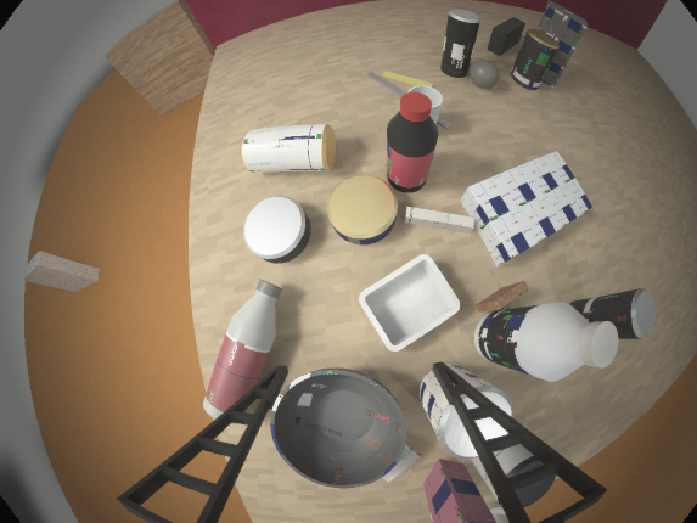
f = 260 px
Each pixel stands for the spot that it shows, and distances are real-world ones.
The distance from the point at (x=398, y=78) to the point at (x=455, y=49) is 119 millimetres.
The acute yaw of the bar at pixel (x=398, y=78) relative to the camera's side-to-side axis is 26 deg.
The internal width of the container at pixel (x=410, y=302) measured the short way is 62 millimetres.
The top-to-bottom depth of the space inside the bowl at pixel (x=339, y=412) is 55 millimetres.
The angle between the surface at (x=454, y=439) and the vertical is 90 deg.
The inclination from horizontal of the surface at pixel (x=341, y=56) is 0 deg.
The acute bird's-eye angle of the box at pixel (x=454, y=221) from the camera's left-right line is 11 deg.
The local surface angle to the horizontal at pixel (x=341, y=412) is 0 deg.
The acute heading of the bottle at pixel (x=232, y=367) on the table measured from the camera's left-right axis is 67 deg.
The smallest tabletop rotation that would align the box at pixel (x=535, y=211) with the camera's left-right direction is 24 deg.
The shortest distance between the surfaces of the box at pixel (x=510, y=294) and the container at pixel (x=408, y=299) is 32 millimetres.
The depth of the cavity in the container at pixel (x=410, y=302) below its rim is 31 millimetres.
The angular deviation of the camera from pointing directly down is 15 deg.
